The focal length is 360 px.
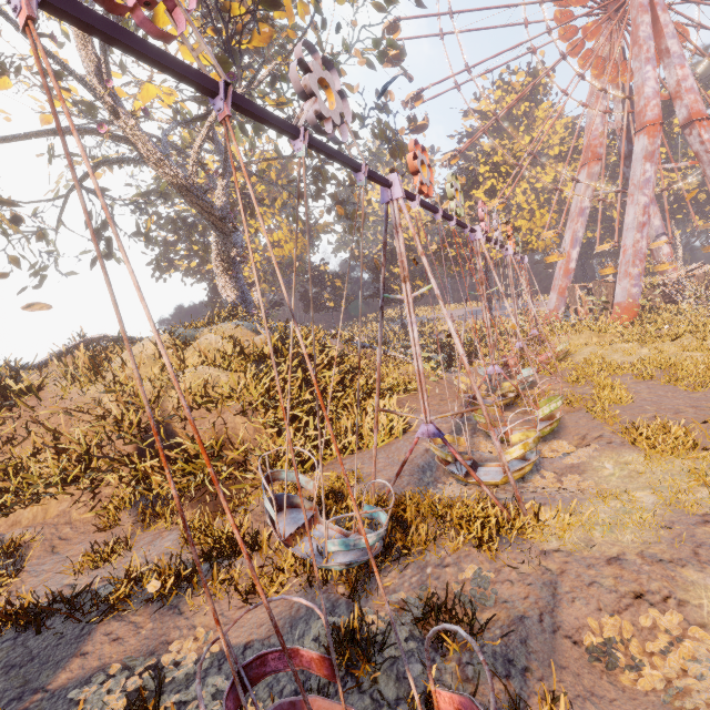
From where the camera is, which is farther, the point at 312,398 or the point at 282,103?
the point at 282,103

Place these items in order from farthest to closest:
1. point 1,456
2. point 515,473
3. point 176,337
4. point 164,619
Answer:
1. point 176,337
2. point 1,456
3. point 515,473
4. point 164,619

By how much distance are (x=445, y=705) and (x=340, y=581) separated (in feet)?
9.80

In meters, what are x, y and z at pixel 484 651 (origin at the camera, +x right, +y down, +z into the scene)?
(1.50, 3.44, 4.12)

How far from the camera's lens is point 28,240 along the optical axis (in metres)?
17.5

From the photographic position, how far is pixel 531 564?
17.3 feet

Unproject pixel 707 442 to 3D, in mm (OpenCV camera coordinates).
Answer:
(7717, 1908, 7777)

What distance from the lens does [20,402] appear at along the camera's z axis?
37.2 feet

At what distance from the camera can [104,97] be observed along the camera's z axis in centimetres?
1327

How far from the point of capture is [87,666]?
4672mm

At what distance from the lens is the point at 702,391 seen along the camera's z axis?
36.2 feet

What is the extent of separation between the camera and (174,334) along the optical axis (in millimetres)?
15352

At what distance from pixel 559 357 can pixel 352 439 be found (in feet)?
46.5

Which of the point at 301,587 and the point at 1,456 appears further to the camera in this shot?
the point at 1,456

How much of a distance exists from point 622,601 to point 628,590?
0.18 metres

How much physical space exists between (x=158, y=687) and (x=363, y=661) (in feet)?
8.71

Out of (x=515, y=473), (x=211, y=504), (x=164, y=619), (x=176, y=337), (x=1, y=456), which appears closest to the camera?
(x=164, y=619)

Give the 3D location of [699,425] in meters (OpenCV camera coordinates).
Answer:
(7.83, 1.60, 8.07)

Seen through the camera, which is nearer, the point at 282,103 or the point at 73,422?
the point at 73,422

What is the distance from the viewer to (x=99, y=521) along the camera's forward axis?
909 cm

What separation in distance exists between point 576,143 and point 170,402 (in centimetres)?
6880

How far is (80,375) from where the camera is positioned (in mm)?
13516

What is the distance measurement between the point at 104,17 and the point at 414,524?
7.06 meters
